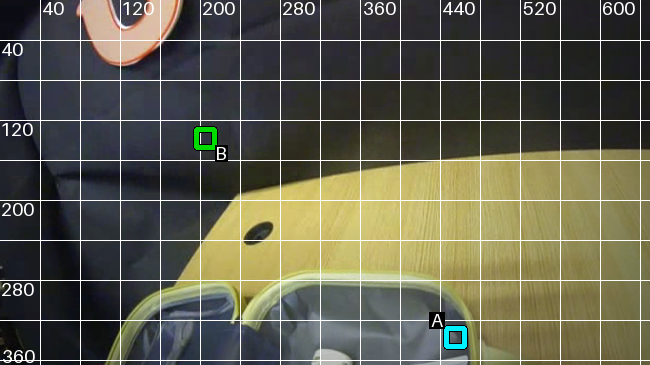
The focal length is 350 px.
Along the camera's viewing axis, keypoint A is 21.8 centimeters out.
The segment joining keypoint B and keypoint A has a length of 47.7 centimeters.
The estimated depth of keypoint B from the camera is 52.7 centimeters.
